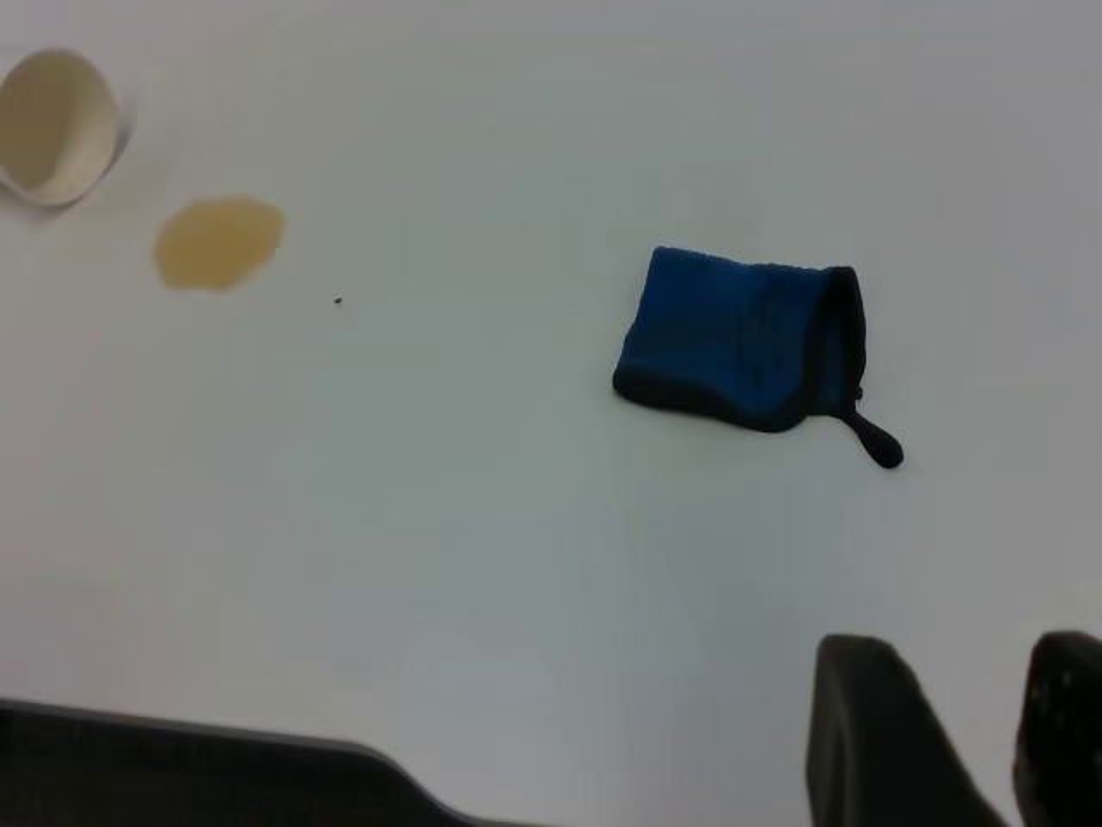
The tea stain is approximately 7.0 cm in width.
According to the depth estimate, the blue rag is 57.2 cm from the camera.
